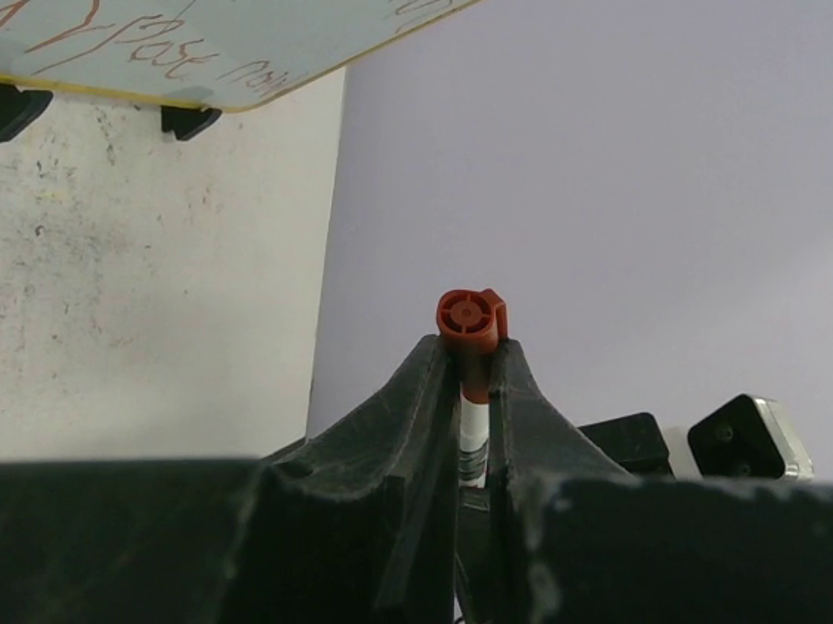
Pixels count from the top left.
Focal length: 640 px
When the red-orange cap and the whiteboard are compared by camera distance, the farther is the whiteboard.
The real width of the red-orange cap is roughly 14 millimetres.
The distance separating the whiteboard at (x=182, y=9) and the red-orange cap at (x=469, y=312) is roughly 215 millimetres.
